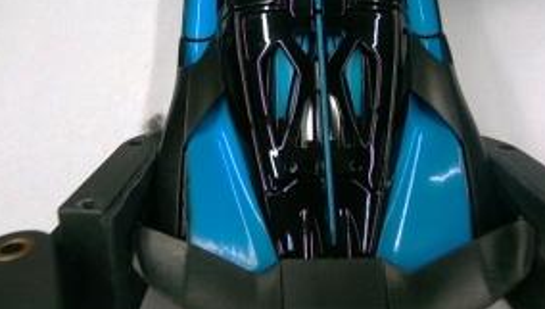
Input: How far off is the blue toy car near (317, 89) from whoever took this picture? I need it in inches.
Output: 3.0 inches
Input: As seen in the photo, which lies farther from the camera: pixel (380, 242) or pixel (33, 219)?
Output: Pixel (33, 219)
Input: Which is more close to camera, pixel (64, 190) or pixel (263, 27)?
Output: Pixel (263, 27)
Input: Is pixel (398, 250) nearer the camera than pixel (77, 83) is?
Output: Yes
Input: Estimate the true distance between the blue toy car near (317, 89) and pixel (52, 160). I need it in inches.
Output: 2.9 inches
Input: Pixel (263, 27) from pixel (380, 242), distance? I need it in inches.
Output: 1.8 inches
